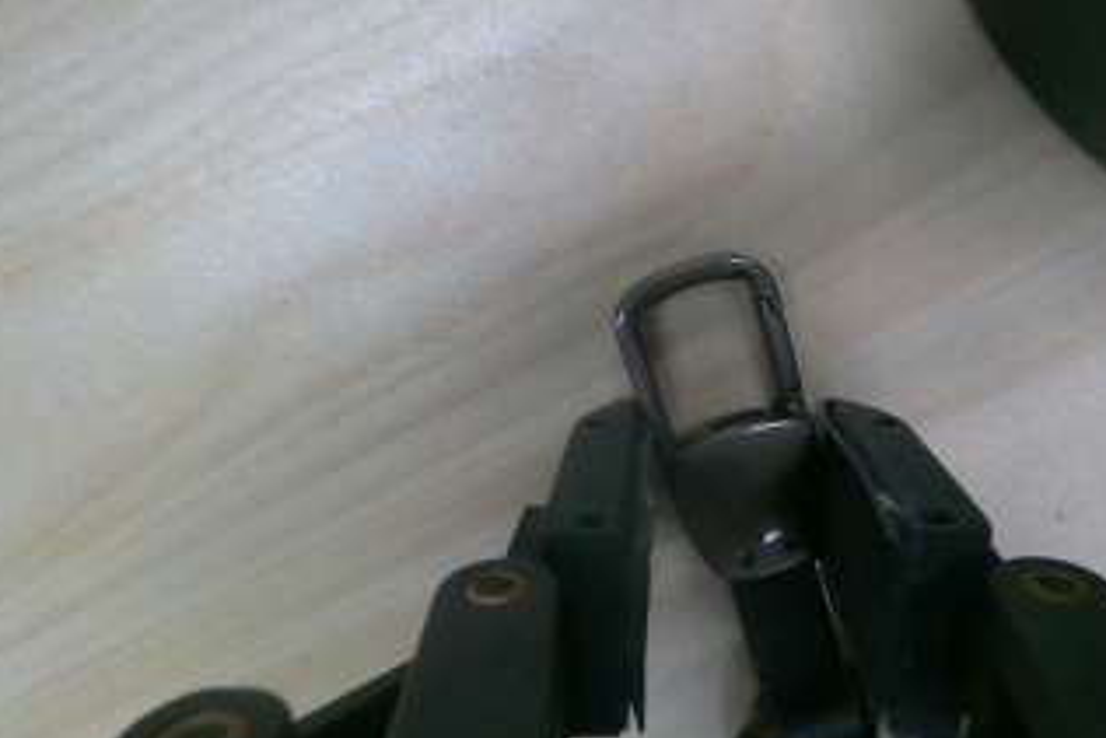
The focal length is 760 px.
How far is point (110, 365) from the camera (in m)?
0.10
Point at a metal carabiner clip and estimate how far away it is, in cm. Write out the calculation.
Position in the image: (740, 466)
Edges: (681, 263), (783, 569)
Apparent size = sqrt((783 - 681)**2 + (569 - 263)**2) = 323 px
Physical size ~ 4.0 cm
Distance = focal length * physical size / apparent size = 760 * 4.0 / 323 = 9.4 cm
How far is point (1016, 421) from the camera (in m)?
0.11
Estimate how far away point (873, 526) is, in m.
0.07
